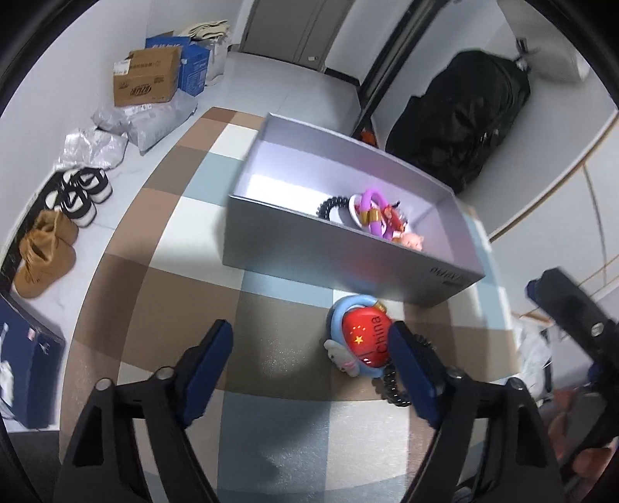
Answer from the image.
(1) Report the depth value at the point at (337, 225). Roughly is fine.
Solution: about 11 cm
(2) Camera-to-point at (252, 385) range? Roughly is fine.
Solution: about 12 cm
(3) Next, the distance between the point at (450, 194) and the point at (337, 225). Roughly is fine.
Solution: about 15 cm
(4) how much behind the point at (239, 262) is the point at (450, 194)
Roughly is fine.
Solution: about 5 cm
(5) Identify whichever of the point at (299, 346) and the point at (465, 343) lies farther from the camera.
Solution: the point at (465, 343)
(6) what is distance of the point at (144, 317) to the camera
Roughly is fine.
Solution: about 11 cm
